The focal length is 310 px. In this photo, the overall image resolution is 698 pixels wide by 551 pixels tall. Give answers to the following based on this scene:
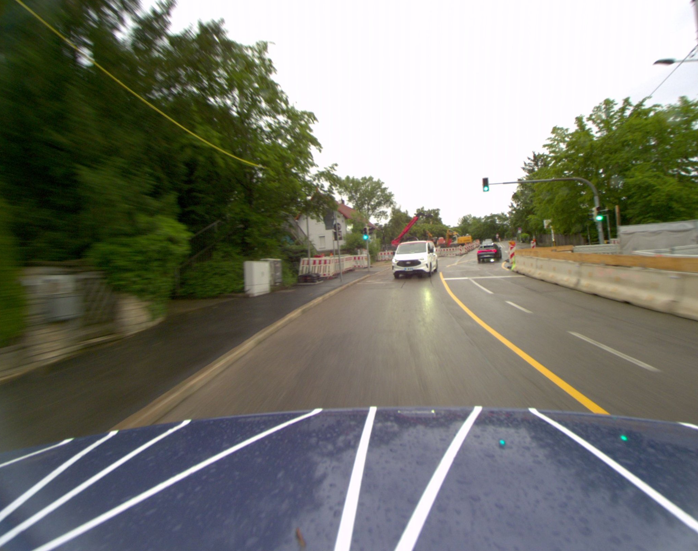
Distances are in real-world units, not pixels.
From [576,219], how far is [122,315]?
28.5 meters

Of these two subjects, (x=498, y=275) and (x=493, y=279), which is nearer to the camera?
(x=493, y=279)

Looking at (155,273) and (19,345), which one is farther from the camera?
(155,273)

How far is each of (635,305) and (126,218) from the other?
10.8m

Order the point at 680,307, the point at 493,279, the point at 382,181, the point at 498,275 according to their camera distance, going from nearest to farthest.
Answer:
the point at 680,307 → the point at 493,279 → the point at 498,275 → the point at 382,181

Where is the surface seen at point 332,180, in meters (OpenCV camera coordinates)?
(-0.65, -4.09, 13.14)

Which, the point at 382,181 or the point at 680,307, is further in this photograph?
the point at 382,181

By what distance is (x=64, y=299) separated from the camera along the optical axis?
16.9 ft

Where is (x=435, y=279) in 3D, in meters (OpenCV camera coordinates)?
(4.09, 0.18, 14.16)

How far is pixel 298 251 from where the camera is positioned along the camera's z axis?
1706cm

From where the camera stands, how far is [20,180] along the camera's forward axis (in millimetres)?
6939

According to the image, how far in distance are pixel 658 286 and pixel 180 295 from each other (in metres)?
13.9

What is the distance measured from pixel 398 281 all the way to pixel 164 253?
9.84m

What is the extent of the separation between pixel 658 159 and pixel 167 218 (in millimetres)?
26337

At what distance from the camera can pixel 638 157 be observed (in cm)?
1817

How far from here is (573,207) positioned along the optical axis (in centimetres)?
2319

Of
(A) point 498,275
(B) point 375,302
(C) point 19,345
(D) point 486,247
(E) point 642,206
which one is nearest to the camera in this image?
(C) point 19,345

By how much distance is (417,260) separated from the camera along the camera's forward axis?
652 inches

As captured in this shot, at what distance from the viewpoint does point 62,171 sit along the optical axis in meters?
6.57

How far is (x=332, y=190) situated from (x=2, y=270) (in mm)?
11432

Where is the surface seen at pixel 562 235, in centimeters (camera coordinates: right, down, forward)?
(2273, -419, 3094)

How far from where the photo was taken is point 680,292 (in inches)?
219

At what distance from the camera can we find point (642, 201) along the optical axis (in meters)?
17.9
